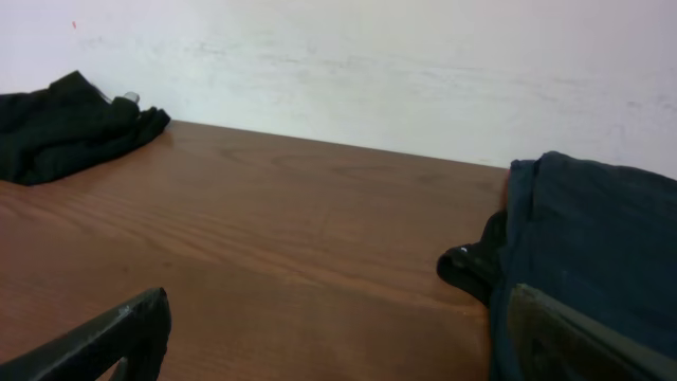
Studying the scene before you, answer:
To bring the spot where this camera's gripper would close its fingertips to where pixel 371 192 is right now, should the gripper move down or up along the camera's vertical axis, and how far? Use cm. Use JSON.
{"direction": "up", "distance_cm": 3.0}

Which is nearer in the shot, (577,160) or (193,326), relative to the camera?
(193,326)

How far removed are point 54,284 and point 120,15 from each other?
532 mm

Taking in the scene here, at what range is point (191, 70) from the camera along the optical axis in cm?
64.2

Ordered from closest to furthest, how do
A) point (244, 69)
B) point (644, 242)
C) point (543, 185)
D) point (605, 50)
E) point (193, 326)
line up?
1. point (193, 326)
2. point (644, 242)
3. point (543, 185)
4. point (605, 50)
5. point (244, 69)

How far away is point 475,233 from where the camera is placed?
1.375 ft

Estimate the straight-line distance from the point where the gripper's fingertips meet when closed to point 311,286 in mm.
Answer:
245

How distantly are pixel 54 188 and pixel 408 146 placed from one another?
0.54 meters

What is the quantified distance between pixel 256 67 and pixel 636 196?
1.945ft

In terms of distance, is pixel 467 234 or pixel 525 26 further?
pixel 525 26

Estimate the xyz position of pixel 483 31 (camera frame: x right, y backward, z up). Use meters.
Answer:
(0.218, -0.499, 0.231)

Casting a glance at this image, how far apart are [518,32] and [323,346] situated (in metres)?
0.49

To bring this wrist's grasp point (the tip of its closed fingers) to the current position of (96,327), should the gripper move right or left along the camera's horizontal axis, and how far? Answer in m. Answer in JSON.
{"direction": "left", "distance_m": 0.049}

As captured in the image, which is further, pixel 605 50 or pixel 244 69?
pixel 244 69

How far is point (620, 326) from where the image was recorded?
0.27m

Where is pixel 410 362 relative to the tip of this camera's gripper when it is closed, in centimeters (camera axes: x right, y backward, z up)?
(6.0, -17.3, -10.1)

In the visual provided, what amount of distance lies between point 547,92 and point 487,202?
0.20 meters

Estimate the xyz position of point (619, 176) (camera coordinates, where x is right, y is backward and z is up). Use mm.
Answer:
(387, -462, 17)

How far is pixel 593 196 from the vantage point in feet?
1.37

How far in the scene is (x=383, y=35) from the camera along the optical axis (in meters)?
0.53

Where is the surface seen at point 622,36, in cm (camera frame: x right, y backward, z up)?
(39.1, -46.3, 20.8)

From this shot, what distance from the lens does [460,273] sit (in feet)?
1.11

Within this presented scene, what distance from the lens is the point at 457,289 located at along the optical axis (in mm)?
336

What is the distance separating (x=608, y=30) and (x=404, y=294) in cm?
46.2

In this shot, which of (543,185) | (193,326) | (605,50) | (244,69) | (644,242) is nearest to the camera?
(193,326)

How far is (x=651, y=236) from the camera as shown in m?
0.36

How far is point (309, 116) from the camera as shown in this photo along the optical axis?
2.063 ft
